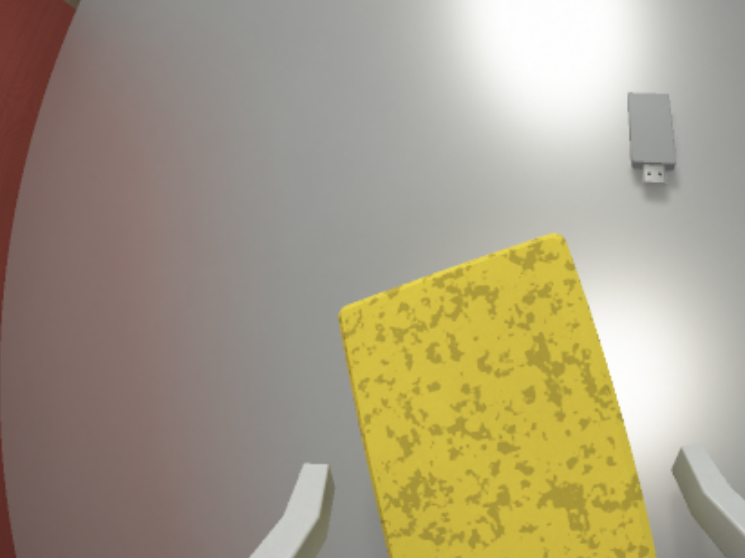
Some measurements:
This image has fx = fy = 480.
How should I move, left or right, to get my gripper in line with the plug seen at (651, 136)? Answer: Right
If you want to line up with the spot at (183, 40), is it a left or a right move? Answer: Left
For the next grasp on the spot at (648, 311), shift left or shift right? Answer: Right
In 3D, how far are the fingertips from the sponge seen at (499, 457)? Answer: 17 millimetres
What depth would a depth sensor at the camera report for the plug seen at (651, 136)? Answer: 139 millimetres
